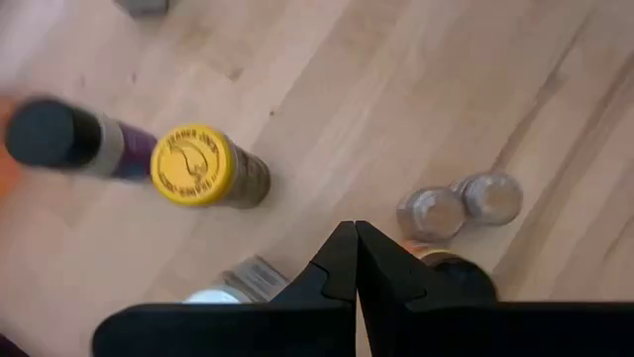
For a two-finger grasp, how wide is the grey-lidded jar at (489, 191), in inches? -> The grey-lidded jar at (489, 191) measures 1.5 in across.
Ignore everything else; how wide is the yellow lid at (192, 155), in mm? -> The width of the yellow lid at (192, 155) is 47 mm.
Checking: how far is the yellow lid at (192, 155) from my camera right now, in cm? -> In camera coordinates, the yellow lid at (192, 155) has a depth of 18.2 cm.
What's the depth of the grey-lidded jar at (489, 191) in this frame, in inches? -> The distance from the camera to the grey-lidded jar at (489, 191) is 8.7 in.
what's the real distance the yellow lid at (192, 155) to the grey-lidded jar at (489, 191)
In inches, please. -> The distance separating the yellow lid at (192, 155) and the grey-lidded jar at (489, 191) is roughly 7.7 in.
